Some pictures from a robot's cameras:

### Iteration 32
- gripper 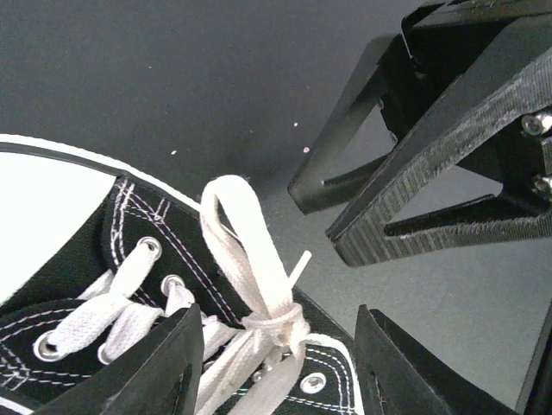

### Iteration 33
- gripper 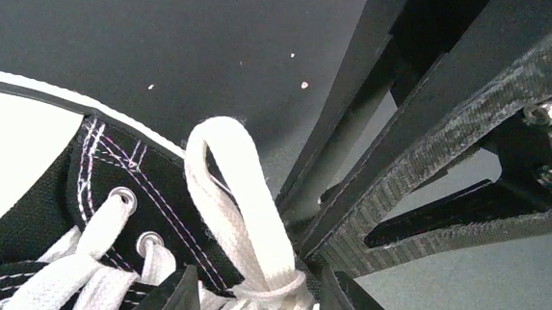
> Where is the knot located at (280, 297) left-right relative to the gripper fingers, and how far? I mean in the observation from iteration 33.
right: 0.5 cm
